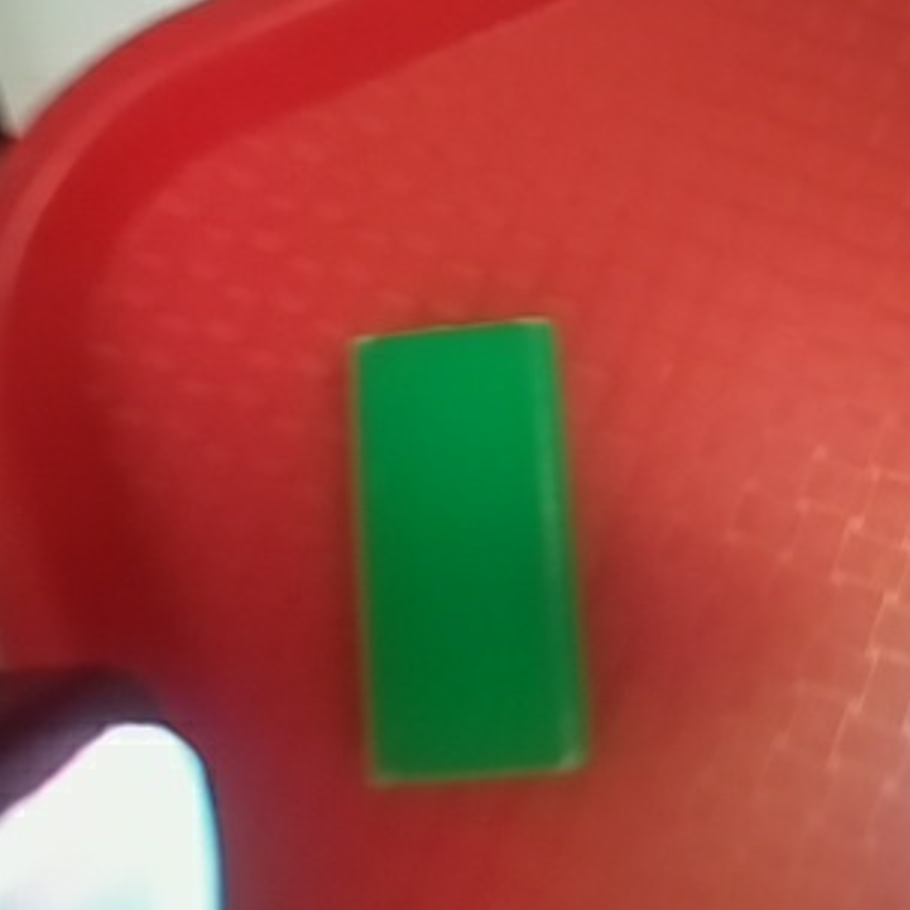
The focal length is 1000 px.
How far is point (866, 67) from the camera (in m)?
0.16
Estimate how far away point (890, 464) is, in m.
0.15
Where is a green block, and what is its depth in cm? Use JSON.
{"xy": [467, 551], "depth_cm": 13.4}
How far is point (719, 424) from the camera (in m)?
0.15
